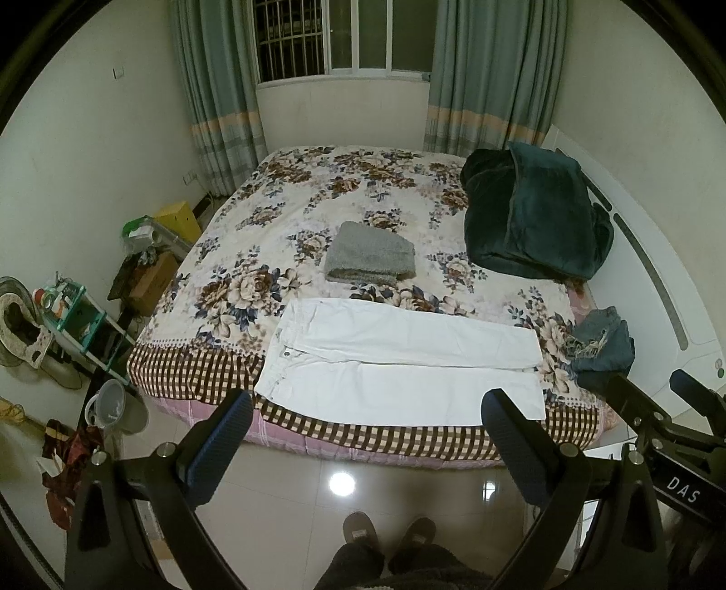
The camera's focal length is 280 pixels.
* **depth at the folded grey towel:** 0.940 m
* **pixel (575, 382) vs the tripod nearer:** not visible
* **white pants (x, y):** (399, 368)
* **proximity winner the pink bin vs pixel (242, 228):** pink bin not visible
